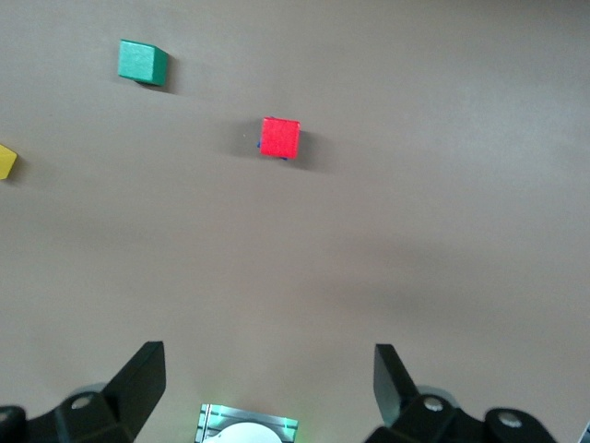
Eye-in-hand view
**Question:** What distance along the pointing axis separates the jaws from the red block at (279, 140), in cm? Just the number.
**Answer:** 34.0

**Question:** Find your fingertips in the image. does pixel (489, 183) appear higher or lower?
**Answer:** higher

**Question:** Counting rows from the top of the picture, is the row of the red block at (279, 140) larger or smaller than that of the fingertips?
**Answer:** smaller

